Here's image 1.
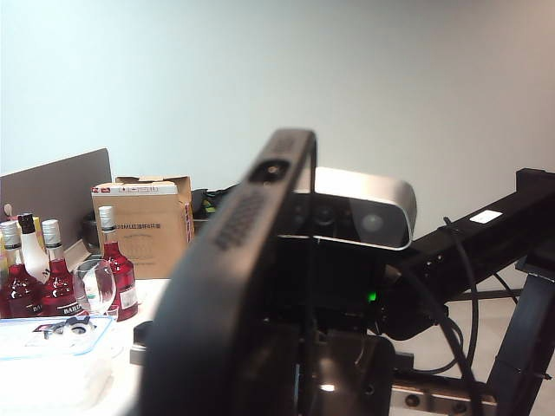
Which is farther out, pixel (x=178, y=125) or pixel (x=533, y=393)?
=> pixel (x=178, y=125)
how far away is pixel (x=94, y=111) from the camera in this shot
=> 1.66 m
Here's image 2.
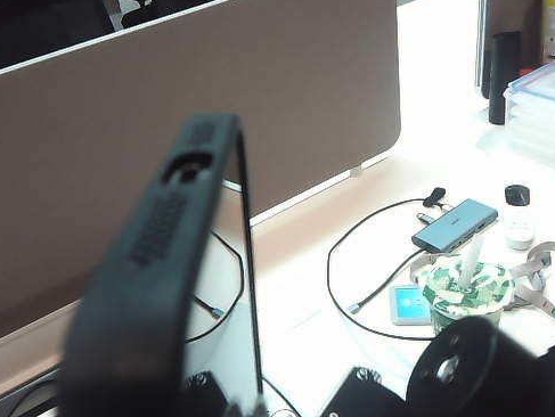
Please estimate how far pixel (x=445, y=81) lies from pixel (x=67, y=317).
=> 0.94 m
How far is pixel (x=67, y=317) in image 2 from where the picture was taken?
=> 0.69 m
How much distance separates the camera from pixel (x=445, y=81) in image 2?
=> 1.20 m
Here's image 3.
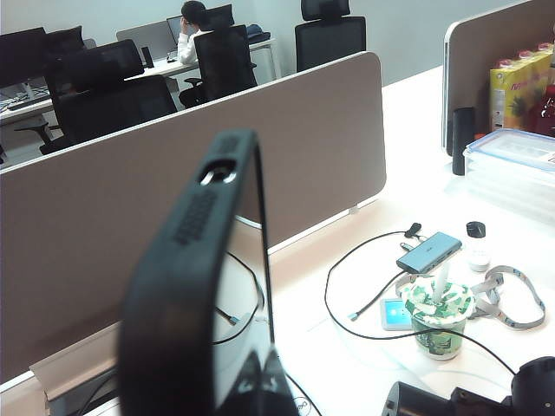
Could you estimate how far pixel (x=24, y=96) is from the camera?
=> 3.35 m
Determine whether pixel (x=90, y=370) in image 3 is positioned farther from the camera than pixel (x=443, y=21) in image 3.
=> no
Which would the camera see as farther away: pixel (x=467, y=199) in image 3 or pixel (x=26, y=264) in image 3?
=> pixel (x=467, y=199) in image 3
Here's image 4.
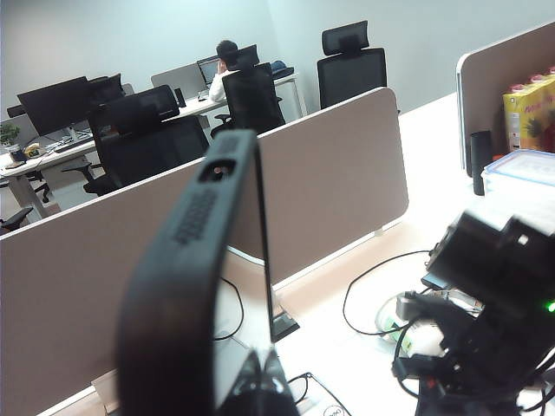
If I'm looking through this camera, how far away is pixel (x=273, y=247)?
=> 0.85 m
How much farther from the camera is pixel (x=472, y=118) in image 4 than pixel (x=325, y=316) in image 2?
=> 0.36 m
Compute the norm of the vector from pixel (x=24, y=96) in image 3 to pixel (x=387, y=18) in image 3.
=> 3.03 m
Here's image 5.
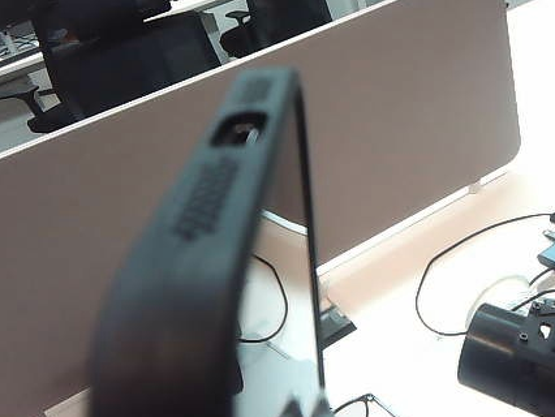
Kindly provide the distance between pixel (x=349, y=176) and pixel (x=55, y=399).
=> 0.48 m
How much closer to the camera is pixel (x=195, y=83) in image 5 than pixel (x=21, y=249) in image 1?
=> 0.16 m
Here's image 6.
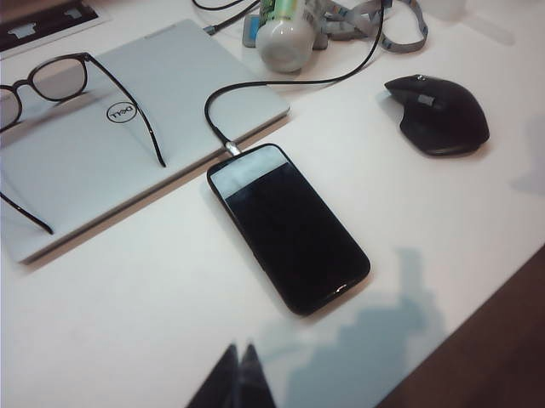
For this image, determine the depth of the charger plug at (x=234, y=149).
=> 0.38 m
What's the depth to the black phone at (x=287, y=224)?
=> 0.34 m
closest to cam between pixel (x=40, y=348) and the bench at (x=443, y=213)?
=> pixel (x=40, y=348)
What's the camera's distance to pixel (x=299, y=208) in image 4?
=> 0.85 m
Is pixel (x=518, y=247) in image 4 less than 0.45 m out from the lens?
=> yes
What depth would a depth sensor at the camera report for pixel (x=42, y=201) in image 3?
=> 0.59 m
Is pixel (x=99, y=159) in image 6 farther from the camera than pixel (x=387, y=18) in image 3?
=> no
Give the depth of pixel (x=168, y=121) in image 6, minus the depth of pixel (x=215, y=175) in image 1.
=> -1.36 m
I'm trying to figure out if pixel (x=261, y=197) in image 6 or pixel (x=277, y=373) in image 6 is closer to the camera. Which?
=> pixel (x=277, y=373) in image 6
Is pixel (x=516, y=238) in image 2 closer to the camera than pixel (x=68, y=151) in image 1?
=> yes
